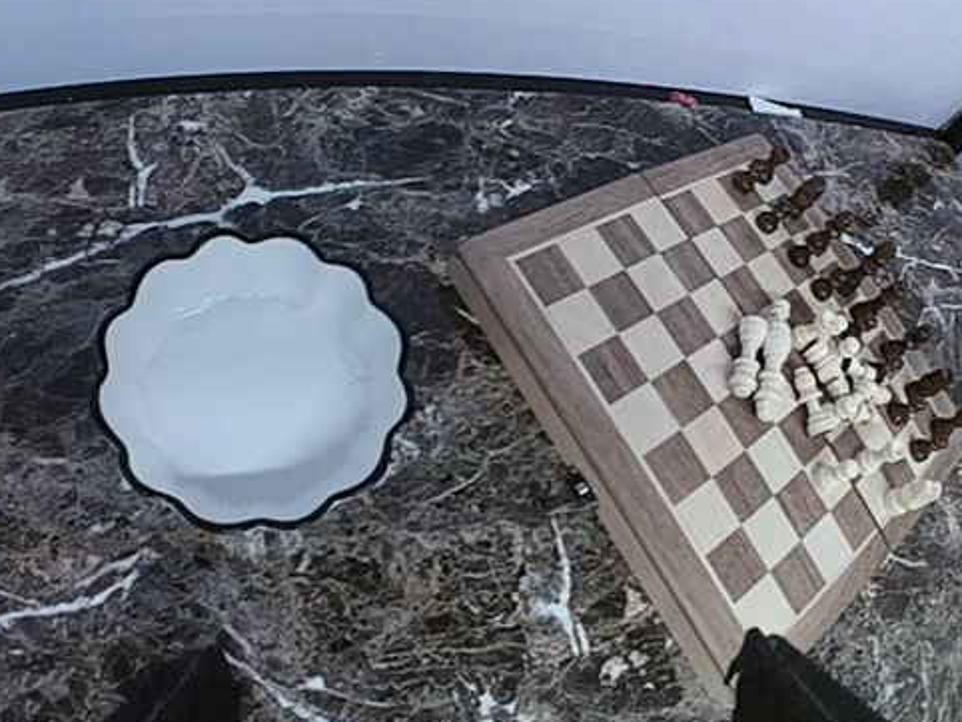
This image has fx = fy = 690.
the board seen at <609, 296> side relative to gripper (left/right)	right
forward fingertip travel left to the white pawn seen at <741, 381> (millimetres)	251
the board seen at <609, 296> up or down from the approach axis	down
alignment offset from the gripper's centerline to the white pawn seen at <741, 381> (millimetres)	right: 145; down: 87
